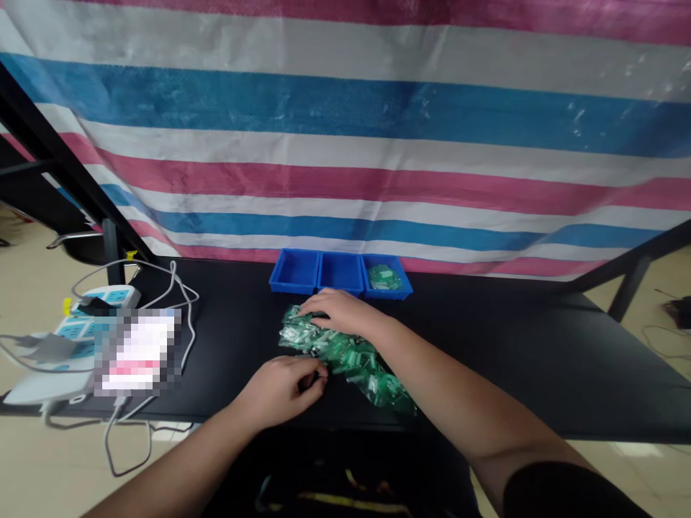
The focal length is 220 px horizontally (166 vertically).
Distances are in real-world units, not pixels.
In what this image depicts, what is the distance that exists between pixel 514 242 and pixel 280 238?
1.759 feet

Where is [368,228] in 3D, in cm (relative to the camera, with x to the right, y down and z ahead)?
(4.7, -8.9, 50.0)

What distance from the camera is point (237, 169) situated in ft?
1.116

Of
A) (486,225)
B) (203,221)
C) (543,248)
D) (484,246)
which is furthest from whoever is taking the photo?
(543,248)

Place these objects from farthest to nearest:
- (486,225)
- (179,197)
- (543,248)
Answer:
(543,248) → (486,225) → (179,197)

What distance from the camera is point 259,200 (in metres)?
0.404

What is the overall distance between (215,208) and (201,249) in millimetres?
194

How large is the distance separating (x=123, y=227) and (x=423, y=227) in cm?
64.0

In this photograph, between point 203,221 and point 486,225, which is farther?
point 486,225

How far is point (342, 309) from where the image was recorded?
1.197 feet

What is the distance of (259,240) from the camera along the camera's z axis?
19.95 inches

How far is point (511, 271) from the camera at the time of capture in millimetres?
723

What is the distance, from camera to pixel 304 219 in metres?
0.470

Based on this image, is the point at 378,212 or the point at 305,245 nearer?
the point at 378,212

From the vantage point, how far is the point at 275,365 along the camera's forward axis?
0.316m

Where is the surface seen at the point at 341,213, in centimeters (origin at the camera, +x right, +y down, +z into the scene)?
(-0.9, -12.0, 45.2)

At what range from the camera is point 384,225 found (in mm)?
500

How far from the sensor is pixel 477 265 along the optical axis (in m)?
0.644

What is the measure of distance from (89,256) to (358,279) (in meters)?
0.875

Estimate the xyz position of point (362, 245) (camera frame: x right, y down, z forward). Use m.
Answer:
(0.037, -0.043, 0.547)

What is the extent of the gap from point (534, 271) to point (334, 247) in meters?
0.593

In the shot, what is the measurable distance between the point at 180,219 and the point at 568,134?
2.188 feet

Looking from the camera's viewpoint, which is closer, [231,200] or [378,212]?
[231,200]
